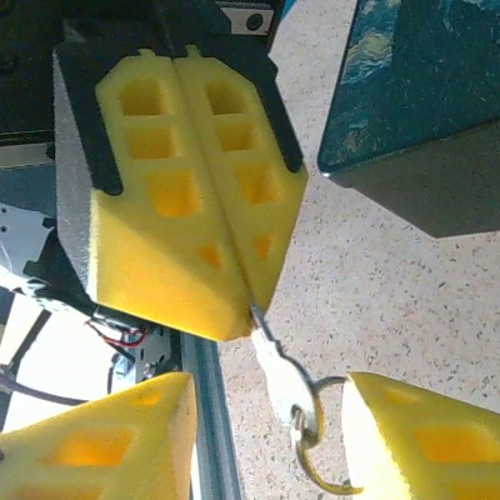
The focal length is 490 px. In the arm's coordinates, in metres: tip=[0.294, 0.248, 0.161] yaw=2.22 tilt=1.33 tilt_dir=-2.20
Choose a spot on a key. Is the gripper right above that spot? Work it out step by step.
Key: at (283, 375)
Going straight down, the gripper lands at: (273, 398)
Offset right in the picture ≈ 0.005 m
Offset up in the picture ≈ 0.003 m
Picture right, in the arm's axes = (cos(yaw), sin(yaw)) = (cos(2.22), sin(2.22)) = (-0.605, 0.797)
Picture up, in the arm's axes = (-sin(yaw), cos(yaw)) = (-0.797, -0.605)
Move = offset right × picture right + offset up × picture up = 0.005 × (-0.605, 0.797) + 0.003 × (-0.797, -0.605) = (-0.005, 0.002) m
Target = tip + move = (0.294, 0.248) + (-0.005, 0.002) = (0.289, 0.250) m
Distance to move = √((-0.005)² + 0.002²) = 0.005 m
Lined up (within 0.02 m)? 0.005 < 0.02, so yes
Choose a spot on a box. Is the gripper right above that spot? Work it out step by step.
Box: at (460, 98)
Going straight down, the gripper lands at: (273, 398)
Offset right in the picture ≈ 0.037 m
Offset up in the picture ≈ 0.117 m
Picture right, in the arm's axes = (cos(yaw), sin(yaw)) = (cos(2.22), sin(2.22)) = (-0.605, 0.797)
Picture up, in the arm's axes = (-sin(yaw), cos(yaw)) = (-0.797, -0.605)
Move = offset right × picture right + offset up × picture up = 0.037 × (-0.605, 0.797) + 0.117 × (-0.797, -0.605) = (-0.116, -0.041) m
Target = tip + move = (0.294, 0.248) + (-0.116, -0.041) = (0.178, 0.207) m
Distance to move = √((-0.116)² + (-0.041)²) = 0.123 m
Lined up (within 0.02 m)? 0.123 ≥ 0.02, so no
